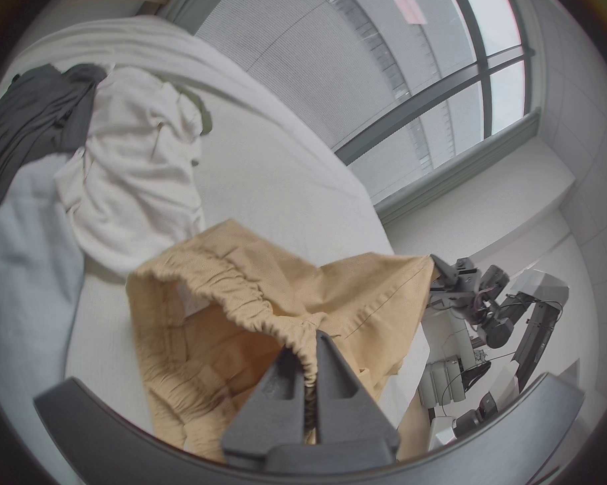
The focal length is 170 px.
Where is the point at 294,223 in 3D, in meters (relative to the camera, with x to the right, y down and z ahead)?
(-0.017, -0.035, 0.318)

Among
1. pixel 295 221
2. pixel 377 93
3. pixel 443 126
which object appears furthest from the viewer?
pixel 443 126

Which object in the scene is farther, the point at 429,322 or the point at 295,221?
the point at 429,322

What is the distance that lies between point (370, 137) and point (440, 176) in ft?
2.92

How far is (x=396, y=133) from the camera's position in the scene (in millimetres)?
1185

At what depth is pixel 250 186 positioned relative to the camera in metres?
0.27

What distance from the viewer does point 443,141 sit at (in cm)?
122.4

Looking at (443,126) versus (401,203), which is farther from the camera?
(401,203)

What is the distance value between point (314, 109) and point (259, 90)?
53.6cm

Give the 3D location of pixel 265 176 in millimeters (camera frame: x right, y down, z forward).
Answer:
(-74, -128, 317)

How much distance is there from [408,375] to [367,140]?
1.48m

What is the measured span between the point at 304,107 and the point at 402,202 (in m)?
1.34

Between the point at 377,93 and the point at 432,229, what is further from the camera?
the point at 432,229

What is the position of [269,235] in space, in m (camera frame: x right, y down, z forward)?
(-0.051, -0.010, 0.254)

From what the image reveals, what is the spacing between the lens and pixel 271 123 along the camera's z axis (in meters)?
0.47

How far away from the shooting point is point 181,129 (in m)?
0.16

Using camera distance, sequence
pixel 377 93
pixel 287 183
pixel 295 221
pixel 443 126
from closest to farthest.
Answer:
pixel 295 221
pixel 287 183
pixel 377 93
pixel 443 126

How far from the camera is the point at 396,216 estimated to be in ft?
6.04

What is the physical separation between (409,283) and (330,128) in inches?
50.67

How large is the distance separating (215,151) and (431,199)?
216.6 centimetres

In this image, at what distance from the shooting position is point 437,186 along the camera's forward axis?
1498mm

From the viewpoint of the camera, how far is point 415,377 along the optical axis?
463 millimetres

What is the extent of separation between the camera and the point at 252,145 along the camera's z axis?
331mm
